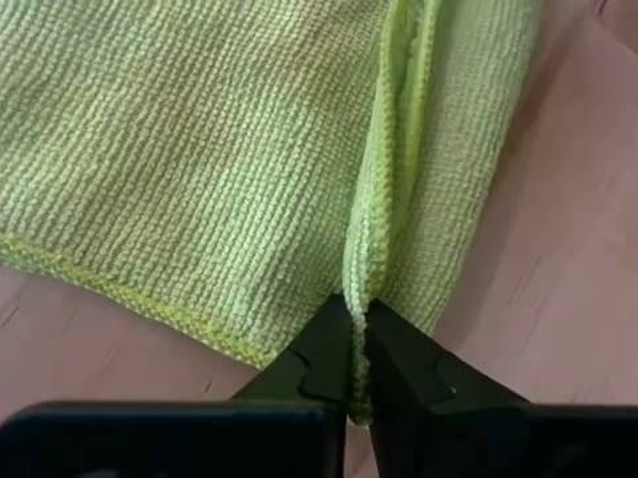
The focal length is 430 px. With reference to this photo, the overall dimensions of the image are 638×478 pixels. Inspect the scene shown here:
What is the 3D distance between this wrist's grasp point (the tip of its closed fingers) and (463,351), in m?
0.031

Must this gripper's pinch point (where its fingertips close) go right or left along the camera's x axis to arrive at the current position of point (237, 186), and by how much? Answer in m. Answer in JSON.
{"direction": "left", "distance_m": 0.031}

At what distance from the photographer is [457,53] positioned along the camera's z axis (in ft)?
0.389

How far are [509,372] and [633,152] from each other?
3.18 inches

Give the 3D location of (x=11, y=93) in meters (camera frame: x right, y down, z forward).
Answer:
(-0.069, -0.033, 0.097)

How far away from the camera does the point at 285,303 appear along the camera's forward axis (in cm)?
10.3

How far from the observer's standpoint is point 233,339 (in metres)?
0.102

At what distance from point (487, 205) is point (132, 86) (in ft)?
0.321

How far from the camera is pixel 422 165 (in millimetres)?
114

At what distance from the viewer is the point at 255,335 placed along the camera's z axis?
0.335 ft

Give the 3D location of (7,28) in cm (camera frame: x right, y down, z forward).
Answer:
(-7.1, -4.8, 9.7)

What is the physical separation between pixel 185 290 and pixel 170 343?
1.3 cm

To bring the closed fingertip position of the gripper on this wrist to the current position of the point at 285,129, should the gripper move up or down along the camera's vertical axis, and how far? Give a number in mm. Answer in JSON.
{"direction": "up", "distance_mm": 47}

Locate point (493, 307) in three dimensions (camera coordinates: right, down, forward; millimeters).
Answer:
(49, 19, 119)

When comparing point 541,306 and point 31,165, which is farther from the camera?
point 541,306

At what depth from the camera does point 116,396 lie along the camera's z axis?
0.097 m

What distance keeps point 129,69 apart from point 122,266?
4.7 centimetres

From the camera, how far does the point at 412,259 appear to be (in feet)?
0.361

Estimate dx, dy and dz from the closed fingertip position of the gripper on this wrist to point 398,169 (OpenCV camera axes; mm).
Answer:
(9, -38, 1)

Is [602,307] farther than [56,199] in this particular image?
Yes

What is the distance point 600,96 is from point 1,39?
16.3 cm

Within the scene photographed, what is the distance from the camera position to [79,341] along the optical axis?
9.6cm

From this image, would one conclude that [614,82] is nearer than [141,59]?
No

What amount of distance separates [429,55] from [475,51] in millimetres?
14

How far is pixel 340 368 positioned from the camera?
6.8 centimetres
